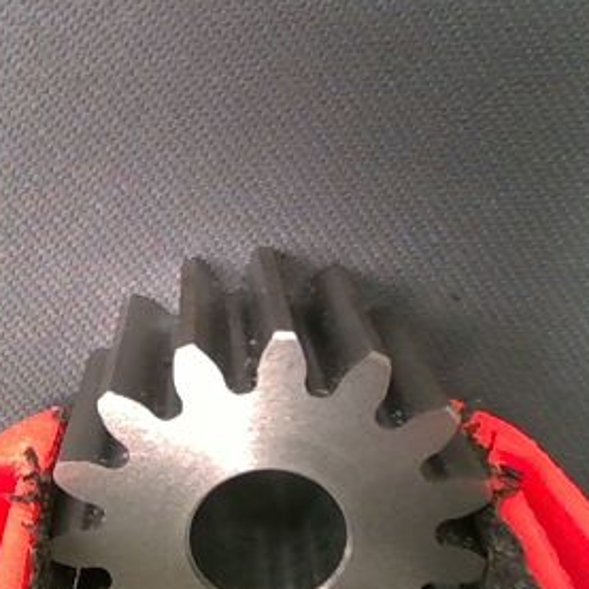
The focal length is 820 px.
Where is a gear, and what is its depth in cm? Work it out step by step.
Position in the image: (266, 464)
Edges: (56, 469), (487, 492)
Apparent size = sqrt((487 - 56)^2 + (492 - 469)^2) = 432 px
Physical size: about 4.0 cm
Depth = focal length * physical size / apparent size = 820 * 4.0 / 432 = 7.6 cm
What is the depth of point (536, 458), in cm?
7.8
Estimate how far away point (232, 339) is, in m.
0.083
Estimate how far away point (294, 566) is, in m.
0.082
